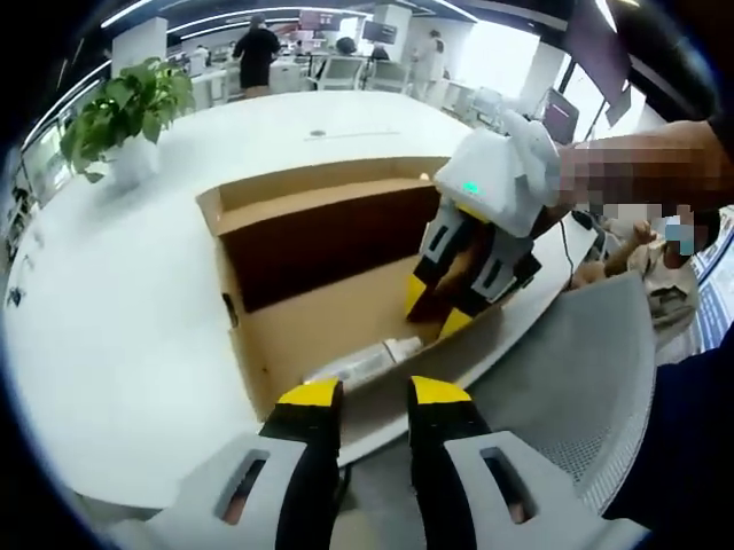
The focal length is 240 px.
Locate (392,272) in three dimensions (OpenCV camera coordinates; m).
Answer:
(0.020, -0.001, 0.295)

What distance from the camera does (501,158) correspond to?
0.384ft

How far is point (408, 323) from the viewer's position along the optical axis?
0.257 m

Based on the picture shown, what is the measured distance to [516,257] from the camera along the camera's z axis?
0.171 m

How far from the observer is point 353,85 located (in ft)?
6.913

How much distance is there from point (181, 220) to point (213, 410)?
294 mm

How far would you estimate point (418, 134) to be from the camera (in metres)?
0.633

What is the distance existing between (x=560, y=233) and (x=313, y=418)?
0.635 m

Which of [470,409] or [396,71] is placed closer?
[470,409]

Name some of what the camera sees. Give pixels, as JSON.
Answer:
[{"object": "white tabletop", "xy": [126, 331]}]

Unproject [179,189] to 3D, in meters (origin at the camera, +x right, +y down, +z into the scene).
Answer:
(-0.380, -0.160, 0.331)

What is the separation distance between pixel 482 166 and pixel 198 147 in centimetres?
66.1

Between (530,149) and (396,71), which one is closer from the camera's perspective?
(530,149)

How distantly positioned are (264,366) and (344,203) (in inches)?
6.92

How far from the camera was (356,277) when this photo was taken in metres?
0.281

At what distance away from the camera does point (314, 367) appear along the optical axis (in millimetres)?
210

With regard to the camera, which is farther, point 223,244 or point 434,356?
point 434,356

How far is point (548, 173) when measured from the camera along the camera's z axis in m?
0.099
